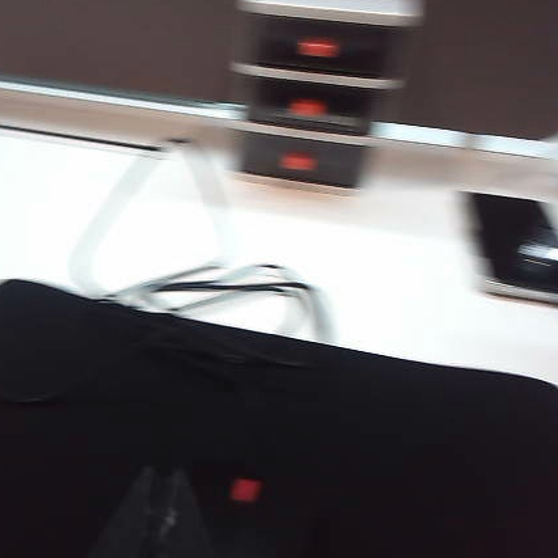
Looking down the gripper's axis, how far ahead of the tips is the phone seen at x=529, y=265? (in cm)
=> 30.7 cm.
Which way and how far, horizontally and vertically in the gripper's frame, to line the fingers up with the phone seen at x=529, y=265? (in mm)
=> Right: 224 mm, then down: 143 mm.
